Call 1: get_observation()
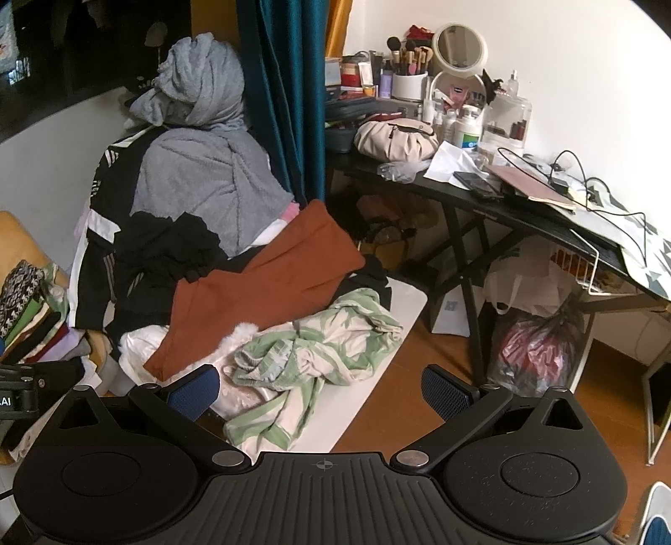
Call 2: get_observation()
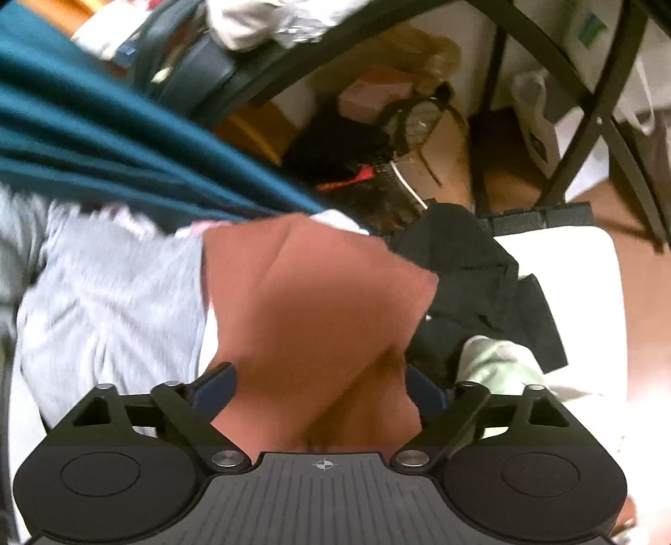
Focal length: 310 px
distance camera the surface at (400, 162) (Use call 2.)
20.8 inches
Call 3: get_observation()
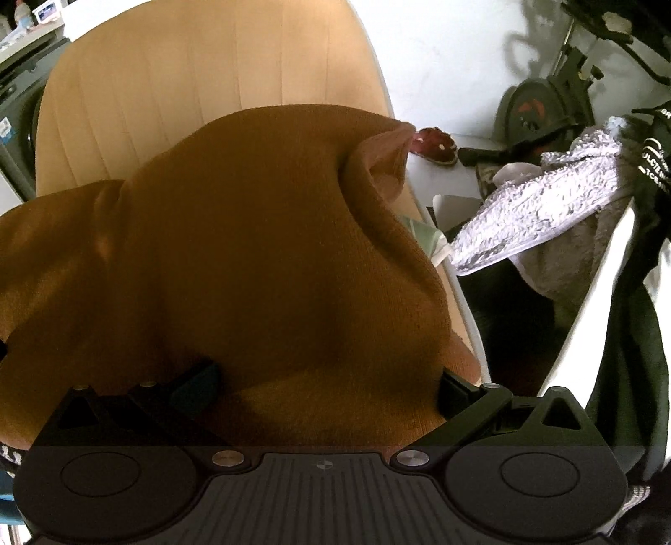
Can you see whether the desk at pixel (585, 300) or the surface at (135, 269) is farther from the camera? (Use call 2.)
the surface at (135, 269)
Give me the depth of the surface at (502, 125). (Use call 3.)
45.3 inches
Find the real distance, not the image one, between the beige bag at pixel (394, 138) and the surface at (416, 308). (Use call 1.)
17.3 inches
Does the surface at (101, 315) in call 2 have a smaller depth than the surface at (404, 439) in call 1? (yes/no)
yes
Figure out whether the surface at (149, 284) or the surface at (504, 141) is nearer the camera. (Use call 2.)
the surface at (149, 284)
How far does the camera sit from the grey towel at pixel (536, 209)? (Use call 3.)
9.1 inches
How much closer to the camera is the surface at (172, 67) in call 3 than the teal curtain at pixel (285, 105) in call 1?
15.7 inches
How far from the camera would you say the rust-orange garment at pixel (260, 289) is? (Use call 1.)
24.0 inches
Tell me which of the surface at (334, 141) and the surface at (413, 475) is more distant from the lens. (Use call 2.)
the surface at (334, 141)
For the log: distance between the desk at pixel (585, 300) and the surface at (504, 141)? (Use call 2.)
25.8 inches
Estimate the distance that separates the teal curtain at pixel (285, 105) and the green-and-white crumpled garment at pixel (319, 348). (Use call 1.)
21.5 inches
